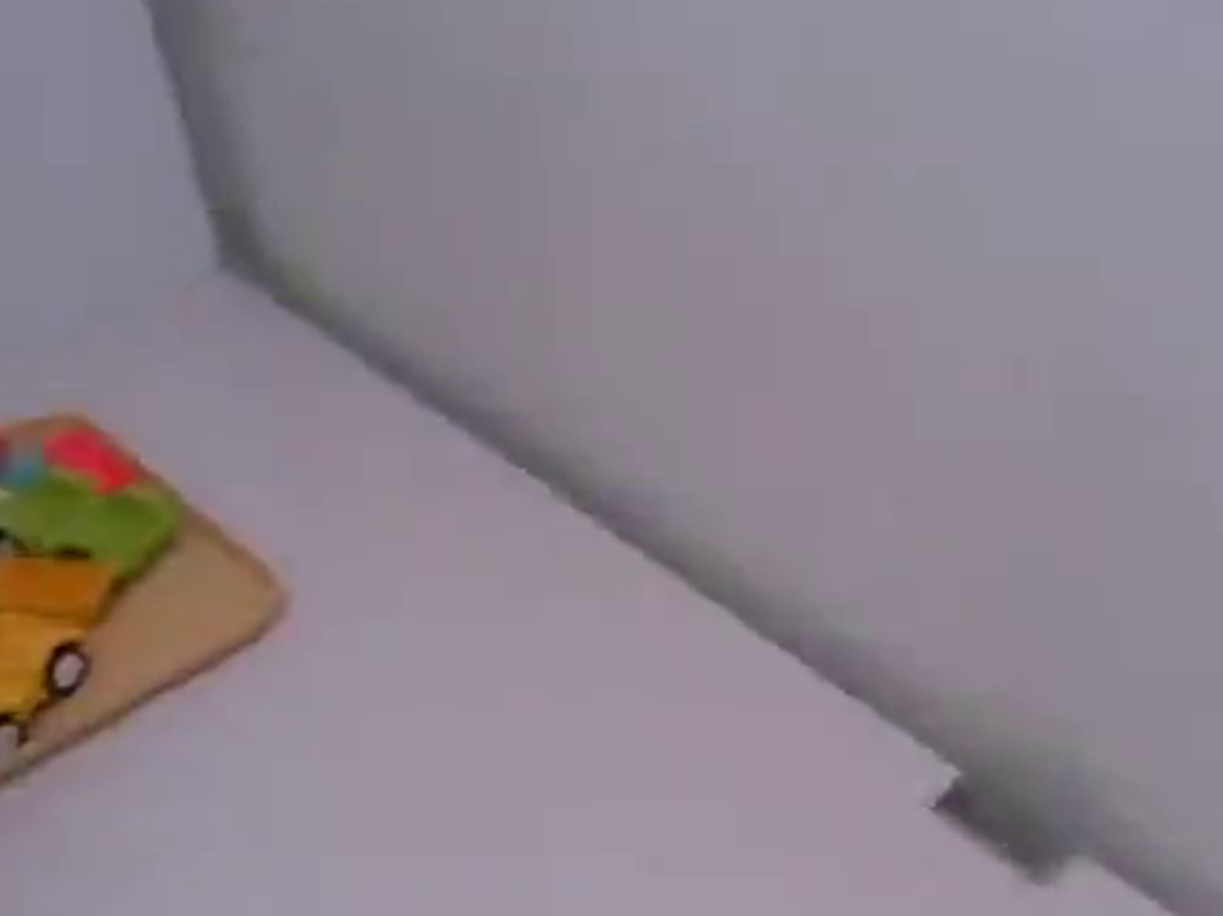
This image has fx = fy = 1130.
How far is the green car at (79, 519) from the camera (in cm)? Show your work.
Real size ≈ 9.8 cm
Edge pixels: (0, 505), (172, 536)
Size in pixels = √((172 − 0)² + (536 − 505)²) = 175 px
Depth = focal length × real size ÷ size in pixels = 1130 × 9.8 ÷ 175 = 63.3 cm
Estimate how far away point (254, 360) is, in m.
0.805
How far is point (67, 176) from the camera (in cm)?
78.6
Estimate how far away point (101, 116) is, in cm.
78.3
